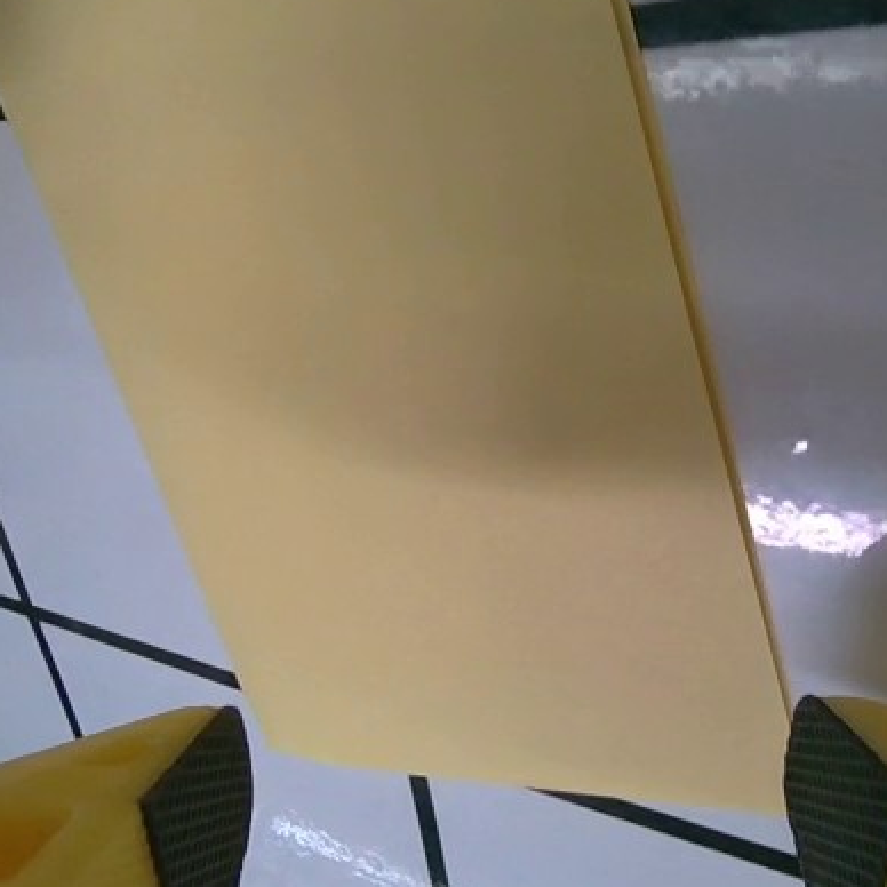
**Question:** In the tool frame, where vertically is the pale yellow sheet at x=318, y=94 compared with the gripper's line of pointing? In inches, please.
**Answer:** up: 2.3

**Question:** Would the pale yellow sheet at x=318, y=94 remain out ahead of the end effector after it moves 0.75 inches forward? Write 1 for yes and 0 for no.
**Answer:** 1

